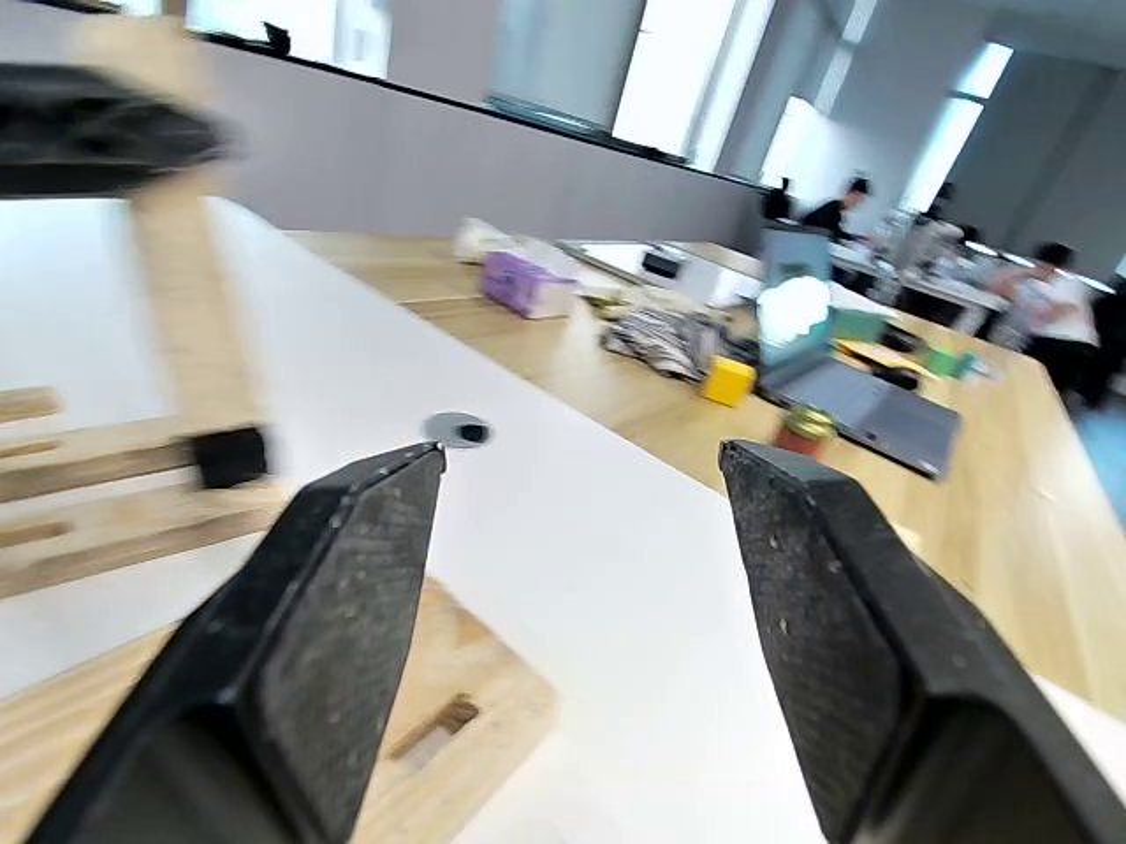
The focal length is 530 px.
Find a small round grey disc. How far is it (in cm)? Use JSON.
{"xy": [454, 429], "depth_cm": 48.9}
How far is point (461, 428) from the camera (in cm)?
49.5
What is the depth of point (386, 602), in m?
0.08
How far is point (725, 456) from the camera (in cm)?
10.1
